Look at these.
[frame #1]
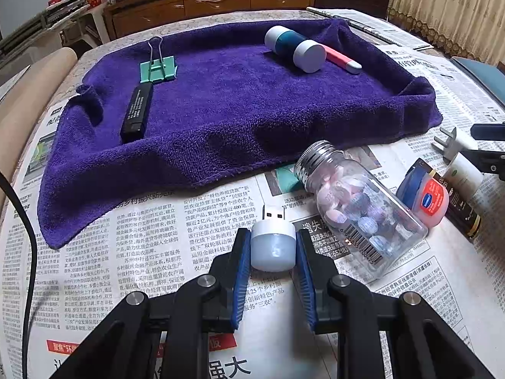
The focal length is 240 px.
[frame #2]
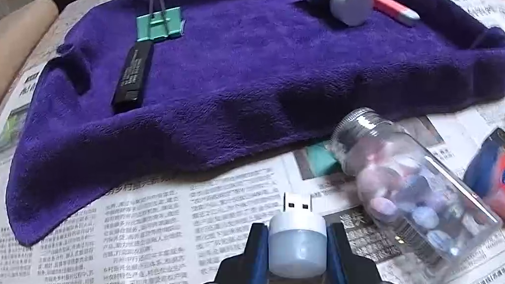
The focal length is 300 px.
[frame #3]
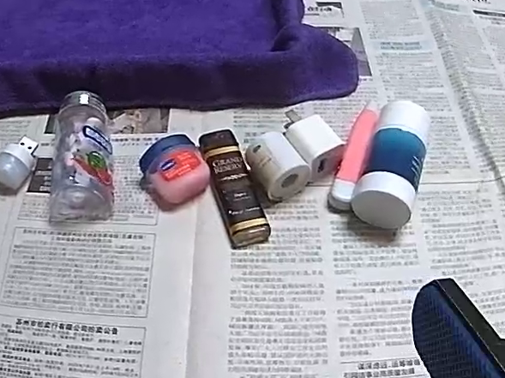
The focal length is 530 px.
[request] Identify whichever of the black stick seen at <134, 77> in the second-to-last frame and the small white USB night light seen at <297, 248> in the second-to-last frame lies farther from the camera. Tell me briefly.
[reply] The farther one is the black stick.
